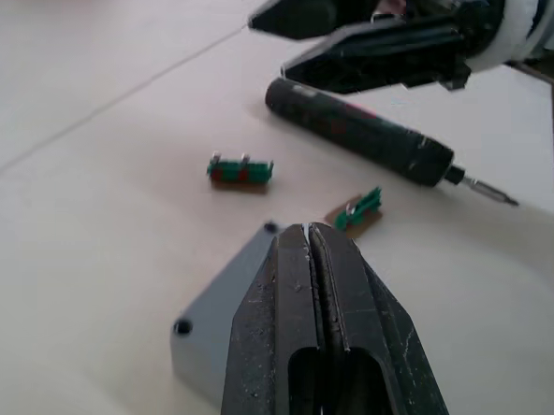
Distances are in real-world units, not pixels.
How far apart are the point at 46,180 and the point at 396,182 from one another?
266mm

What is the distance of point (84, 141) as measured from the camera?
0.272m

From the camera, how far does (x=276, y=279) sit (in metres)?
0.069

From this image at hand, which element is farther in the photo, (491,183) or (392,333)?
(491,183)

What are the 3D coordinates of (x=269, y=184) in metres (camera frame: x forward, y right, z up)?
(0.282, -0.006, 0.017)

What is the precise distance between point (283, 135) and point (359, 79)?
170 millimetres

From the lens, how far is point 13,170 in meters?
0.241

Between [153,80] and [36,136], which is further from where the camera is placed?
[153,80]

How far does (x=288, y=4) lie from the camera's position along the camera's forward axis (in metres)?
0.190

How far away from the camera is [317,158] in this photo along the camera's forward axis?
31.4 cm

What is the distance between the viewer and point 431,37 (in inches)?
6.05

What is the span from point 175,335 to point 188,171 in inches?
6.09

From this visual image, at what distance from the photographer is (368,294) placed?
0.220 feet

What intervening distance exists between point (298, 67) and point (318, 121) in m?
0.159

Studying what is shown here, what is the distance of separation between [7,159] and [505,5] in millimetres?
305

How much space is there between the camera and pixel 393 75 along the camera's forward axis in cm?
16.1

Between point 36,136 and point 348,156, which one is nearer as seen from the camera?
point 36,136

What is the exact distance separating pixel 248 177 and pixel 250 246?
0.103 m

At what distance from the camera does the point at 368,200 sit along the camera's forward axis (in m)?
0.272

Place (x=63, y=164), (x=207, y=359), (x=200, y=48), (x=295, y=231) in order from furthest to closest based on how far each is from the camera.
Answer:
(x=200, y=48)
(x=63, y=164)
(x=207, y=359)
(x=295, y=231)

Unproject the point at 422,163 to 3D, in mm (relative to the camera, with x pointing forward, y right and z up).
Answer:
(296, 117, 36)

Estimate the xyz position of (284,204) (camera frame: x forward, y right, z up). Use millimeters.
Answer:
(273, 5, 2)

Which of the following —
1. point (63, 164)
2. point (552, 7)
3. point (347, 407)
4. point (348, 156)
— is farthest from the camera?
point (348, 156)
